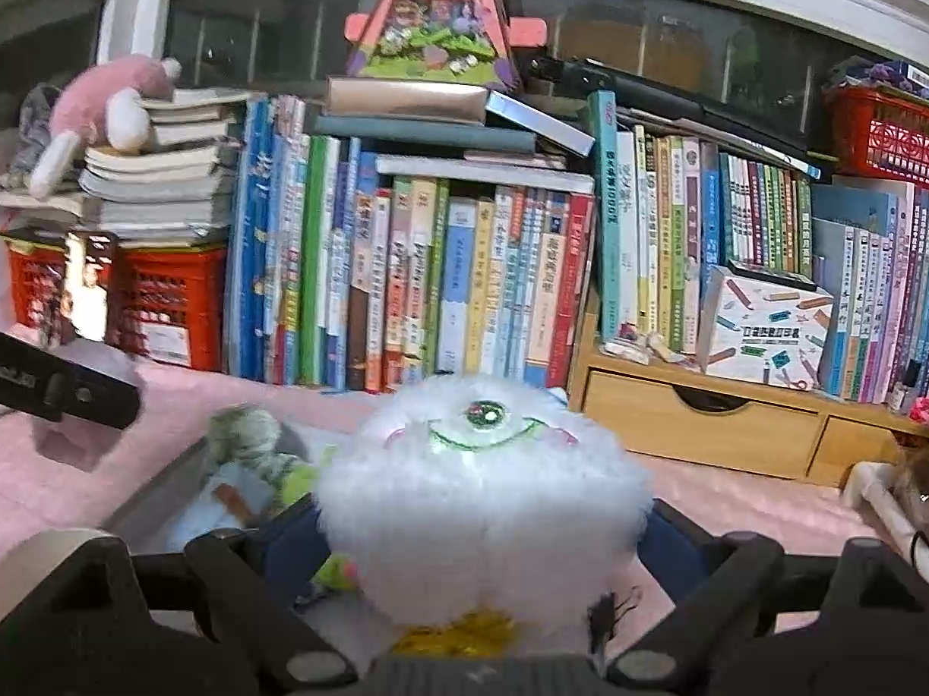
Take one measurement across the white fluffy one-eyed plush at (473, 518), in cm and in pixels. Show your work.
Physical span: about 6.7 cm
Endpoints: (390, 620), (566, 407)
Apparent span = sqrt((566 - 390)^2 + (620 - 407)^2) = 276 px
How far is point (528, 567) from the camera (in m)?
0.12
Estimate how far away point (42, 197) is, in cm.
46.3
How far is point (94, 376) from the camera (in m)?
0.16
